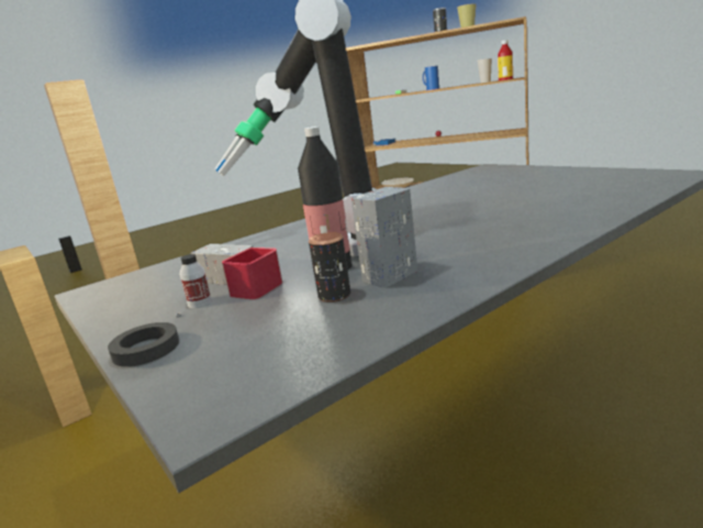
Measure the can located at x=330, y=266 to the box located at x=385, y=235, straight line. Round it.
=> 12 cm
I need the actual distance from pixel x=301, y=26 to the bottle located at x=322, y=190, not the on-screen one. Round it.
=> 35 cm
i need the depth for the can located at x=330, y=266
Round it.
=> 90 cm
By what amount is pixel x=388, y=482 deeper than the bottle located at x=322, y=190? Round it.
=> 36 cm
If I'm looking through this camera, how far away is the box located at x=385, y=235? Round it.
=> 94 cm
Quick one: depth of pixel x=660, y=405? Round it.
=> 152 cm
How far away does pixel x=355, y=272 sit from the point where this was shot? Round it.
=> 107 cm
